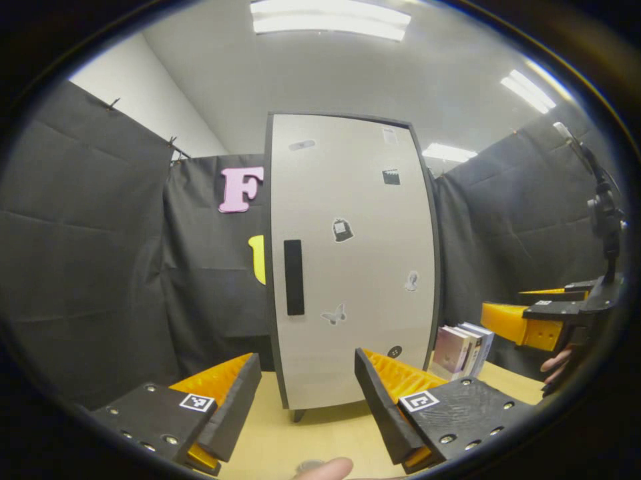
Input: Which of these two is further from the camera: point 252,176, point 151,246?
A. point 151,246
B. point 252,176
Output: B
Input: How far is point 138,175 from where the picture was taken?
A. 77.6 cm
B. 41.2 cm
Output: A
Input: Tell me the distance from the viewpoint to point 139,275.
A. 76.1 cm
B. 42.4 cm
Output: A
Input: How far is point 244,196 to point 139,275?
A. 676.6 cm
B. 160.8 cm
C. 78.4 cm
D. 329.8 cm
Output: C
